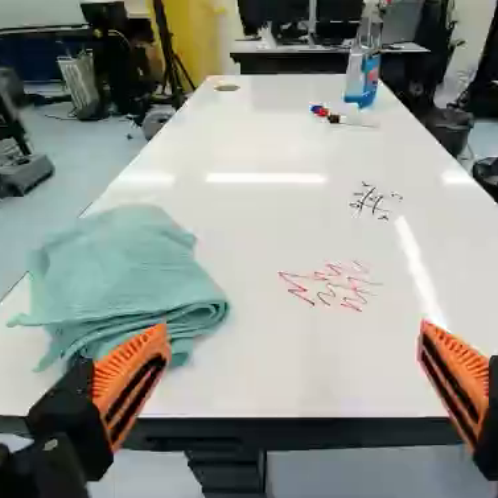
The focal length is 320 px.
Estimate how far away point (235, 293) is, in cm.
30.4
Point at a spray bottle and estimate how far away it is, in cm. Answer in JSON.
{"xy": [367, 41], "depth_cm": 73.9}
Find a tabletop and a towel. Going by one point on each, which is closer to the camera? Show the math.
Tabletop: at (251, 230), depth: about 39.3 cm
Towel: at (126, 278), depth: about 27.6 cm
Depths: 27.6 < 39.3
Closer to the camera: towel
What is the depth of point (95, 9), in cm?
255.7
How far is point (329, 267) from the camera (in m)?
0.339
